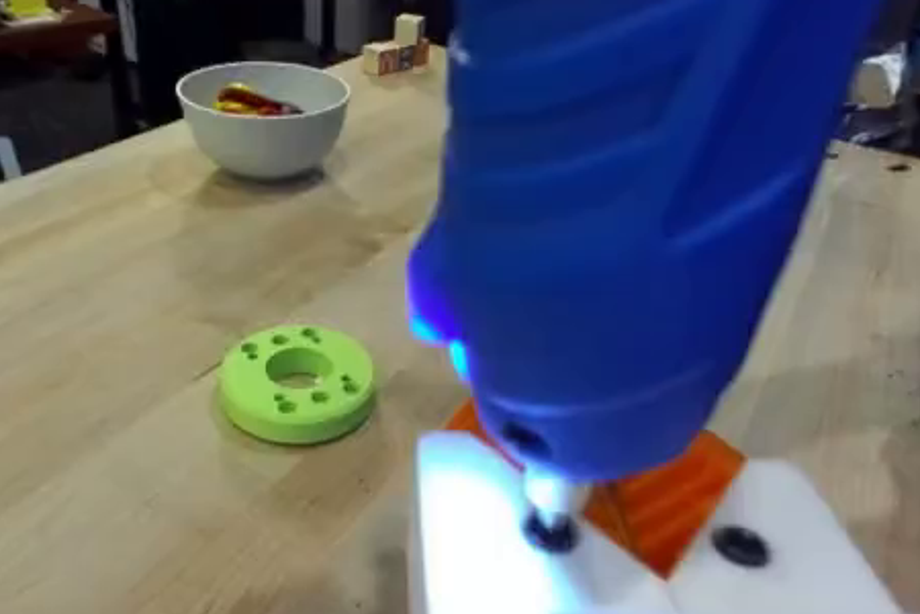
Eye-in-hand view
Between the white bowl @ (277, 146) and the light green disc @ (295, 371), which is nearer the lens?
The light green disc.
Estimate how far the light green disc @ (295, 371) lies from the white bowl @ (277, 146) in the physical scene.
Approx. 25 cm.
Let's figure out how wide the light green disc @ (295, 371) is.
Approx. 8 cm.
